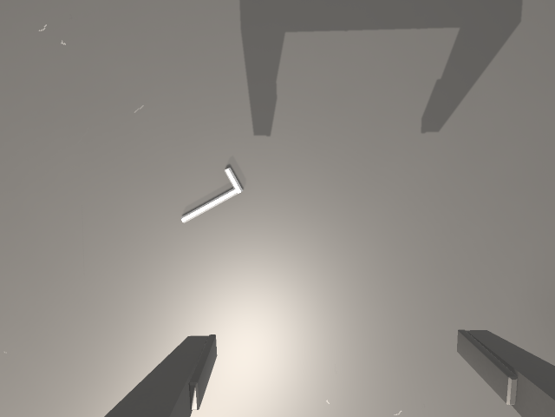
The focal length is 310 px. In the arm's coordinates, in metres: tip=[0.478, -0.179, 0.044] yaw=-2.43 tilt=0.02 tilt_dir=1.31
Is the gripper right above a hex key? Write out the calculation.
Hex key: at (217, 200)
Where the gripper would land: (310, 253)
Gap right in the picture ≈ -0.062 m
Gap up in the picture ≈ 0.039 m
Picture right, in the arm's axes = (cos(yaw), sin(yaw)) = (cos(-2.43), sin(-2.43)) = (-0.757, -0.653)
Picture up, in the arm's axes = (-sin(yaw), cos(yaw)) = (0.653, -0.757)
Move = gap right × picture right + gap up × picture up = -0.062 × (-0.757, -0.653) + 0.039 × (0.653, -0.757) = (0.072, 0.011) m
Target = tip + move = (0.478, -0.179) + (0.072, 0.011) = (0.550, -0.168) m
Distance to move = √(0.072² + 0.011²) = 0.073 m
Lined up (within 0.02 m)? 0.073 ≥ 0.02, so no
